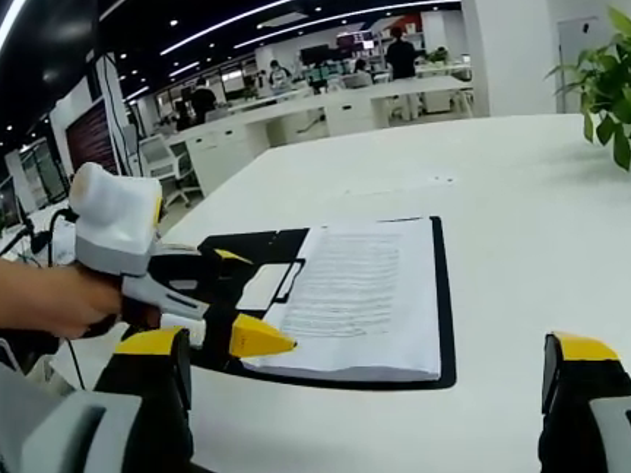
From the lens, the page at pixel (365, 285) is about 387 mm away.
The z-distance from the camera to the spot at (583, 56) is 390 mm.
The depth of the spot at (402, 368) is 261 mm.
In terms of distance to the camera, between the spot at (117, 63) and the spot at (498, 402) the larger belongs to the spot at (117, 63).
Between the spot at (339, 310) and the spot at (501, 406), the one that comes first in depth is the spot at (501, 406).
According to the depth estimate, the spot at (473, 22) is 2012 mm from the camera.
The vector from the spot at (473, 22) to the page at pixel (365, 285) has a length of 2884 mm.
